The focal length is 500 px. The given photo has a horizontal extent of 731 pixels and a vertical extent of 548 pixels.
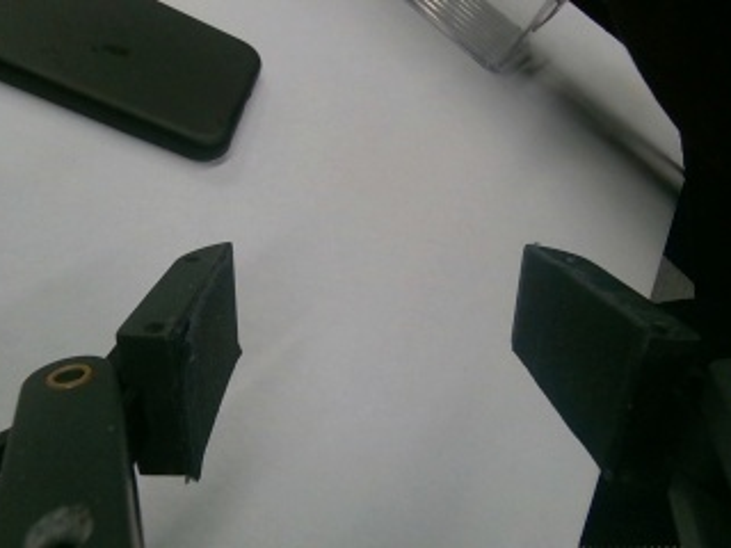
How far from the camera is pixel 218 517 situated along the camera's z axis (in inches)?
5.36

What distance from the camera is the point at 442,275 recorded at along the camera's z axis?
226 mm

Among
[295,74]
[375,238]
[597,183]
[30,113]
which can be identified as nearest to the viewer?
[30,113]

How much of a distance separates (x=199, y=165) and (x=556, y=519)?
191mm

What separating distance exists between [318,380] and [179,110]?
0.119 metres

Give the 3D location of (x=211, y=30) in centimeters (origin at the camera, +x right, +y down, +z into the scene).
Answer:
(-7.2, -11.4, 22.6)

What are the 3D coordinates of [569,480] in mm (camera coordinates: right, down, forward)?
(80, 81, 200)

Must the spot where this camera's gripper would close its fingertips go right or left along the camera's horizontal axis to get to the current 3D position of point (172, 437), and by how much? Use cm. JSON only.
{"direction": "left", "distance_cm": 2.9}

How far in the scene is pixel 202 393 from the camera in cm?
7.9

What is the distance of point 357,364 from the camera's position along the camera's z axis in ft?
0.599

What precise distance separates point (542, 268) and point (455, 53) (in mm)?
282

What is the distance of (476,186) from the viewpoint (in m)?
0.272

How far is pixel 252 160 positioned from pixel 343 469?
129 mm

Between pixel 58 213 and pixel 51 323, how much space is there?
0.040 meters

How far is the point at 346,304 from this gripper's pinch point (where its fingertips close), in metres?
0.083

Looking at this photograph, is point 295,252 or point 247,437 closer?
point 247,437

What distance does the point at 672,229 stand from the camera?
14.09 inches

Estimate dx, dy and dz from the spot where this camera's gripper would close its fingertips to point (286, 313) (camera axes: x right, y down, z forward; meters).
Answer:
(-0.030, 0.013, 0.067)

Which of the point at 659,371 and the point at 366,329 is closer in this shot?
the point at 659,371

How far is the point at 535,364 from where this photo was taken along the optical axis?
0.101 metres

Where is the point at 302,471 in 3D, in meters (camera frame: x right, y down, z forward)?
(-0.020, 0.062, 0.153)

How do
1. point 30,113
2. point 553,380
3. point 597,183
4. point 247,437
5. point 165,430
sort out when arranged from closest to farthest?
point 165,430, point 553,380, point 247,437, point 30,113, point 597,183

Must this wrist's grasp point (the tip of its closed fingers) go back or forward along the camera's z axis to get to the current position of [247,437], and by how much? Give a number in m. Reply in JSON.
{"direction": "forward", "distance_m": 0.039}

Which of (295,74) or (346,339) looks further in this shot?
(295,74)

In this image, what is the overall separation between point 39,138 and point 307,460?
14.6cm

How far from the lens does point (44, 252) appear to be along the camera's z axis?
0.149 m

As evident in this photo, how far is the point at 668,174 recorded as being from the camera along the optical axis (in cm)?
38.9
